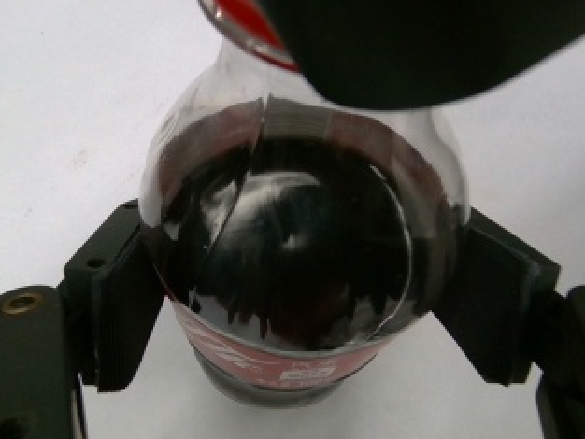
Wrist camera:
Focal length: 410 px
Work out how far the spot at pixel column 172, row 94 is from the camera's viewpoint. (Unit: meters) 0.255
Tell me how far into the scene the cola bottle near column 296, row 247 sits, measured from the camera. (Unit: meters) 0.065
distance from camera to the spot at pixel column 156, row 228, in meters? 0.076
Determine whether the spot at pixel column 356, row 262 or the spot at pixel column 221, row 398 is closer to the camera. spot at pixel column 356, row 262
